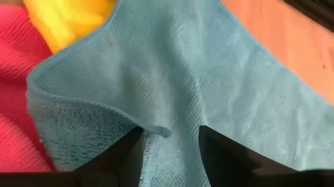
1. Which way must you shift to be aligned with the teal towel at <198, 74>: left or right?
Easy: right.
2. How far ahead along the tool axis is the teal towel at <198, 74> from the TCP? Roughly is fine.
Around 0.08 m forward.
